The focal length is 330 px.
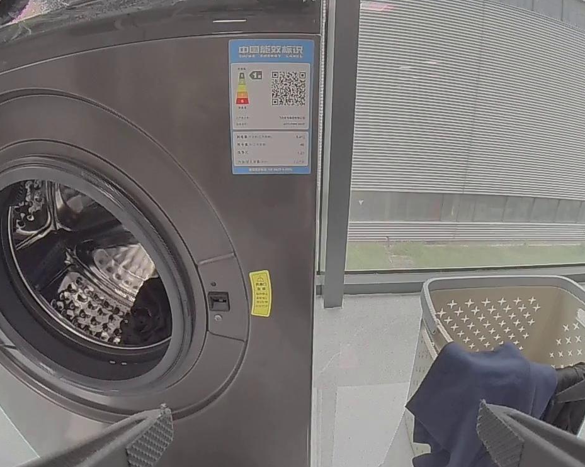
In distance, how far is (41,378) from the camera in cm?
40.6

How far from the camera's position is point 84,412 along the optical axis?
1.370ft

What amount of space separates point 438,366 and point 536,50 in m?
1.12

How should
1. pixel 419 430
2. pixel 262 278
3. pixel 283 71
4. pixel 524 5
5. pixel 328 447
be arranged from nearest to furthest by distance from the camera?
pixel 283 71, pixel 262 278, pixel 419 430, pixel 328 447, pixel 524 5

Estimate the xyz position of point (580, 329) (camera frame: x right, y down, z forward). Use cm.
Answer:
(58.9, 19.4, 50.6)

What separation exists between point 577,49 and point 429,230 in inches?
35.51

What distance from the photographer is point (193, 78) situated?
0.795 ft

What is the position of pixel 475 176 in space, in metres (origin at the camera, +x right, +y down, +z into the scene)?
(0.649, -0.208, 1.053)

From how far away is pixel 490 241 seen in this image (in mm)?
1168

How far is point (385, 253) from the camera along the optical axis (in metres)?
1.18

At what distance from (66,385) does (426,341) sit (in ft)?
1.88

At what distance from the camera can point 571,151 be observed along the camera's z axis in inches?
39.35

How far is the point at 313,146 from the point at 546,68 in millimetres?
1175

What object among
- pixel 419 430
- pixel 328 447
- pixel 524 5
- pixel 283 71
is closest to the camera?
pixel 283 71

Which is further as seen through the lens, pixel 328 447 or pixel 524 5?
pixel 524 5

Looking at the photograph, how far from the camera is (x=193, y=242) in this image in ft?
1.01

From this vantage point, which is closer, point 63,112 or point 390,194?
point 63,112

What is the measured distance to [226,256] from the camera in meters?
0.31

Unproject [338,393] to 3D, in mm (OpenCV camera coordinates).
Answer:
(109, 396, 746)

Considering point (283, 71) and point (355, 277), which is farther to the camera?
point (355, 277)

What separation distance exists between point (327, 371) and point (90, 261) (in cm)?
63.4

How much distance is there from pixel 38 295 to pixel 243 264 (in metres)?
0.39

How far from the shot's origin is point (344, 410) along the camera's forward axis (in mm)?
699
